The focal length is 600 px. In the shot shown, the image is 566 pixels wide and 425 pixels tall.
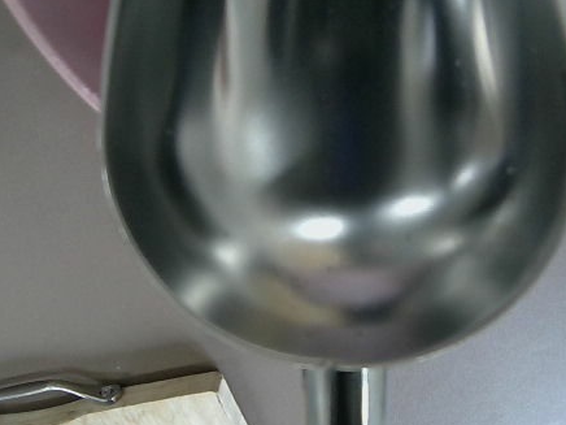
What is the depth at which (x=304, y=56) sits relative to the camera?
0.128 metres

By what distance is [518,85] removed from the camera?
0.140m

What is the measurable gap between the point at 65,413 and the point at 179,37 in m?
0.288

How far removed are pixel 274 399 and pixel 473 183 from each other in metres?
0.248

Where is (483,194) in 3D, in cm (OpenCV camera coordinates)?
(4.7, -0.4, 13.9)

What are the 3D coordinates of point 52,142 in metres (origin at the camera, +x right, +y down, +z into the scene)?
(-0.105, -0.032, 0.277)

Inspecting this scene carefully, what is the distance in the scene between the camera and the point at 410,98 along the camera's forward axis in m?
0.129

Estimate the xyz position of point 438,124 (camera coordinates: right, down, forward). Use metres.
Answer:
(0.034, -0.019, 0.131)

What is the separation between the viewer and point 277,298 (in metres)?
0.135

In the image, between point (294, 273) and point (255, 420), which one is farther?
point (255, 420)

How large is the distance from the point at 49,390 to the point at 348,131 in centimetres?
29.8

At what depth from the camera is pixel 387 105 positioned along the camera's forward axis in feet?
0.420

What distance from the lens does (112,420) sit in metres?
0.342

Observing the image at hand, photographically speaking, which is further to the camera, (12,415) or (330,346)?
(12,415)

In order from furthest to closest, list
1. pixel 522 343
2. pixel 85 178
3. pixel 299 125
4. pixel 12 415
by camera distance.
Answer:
pixel 12 415 > pixel 522 343 > pixel 85 178 > pixel 299 125

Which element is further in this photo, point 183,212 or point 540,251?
point 540,251

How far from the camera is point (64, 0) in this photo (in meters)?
0.164

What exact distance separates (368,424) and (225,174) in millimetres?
62

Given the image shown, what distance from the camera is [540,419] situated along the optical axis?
346 mm

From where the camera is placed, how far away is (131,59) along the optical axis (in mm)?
138

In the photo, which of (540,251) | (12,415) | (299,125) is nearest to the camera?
(299,125)
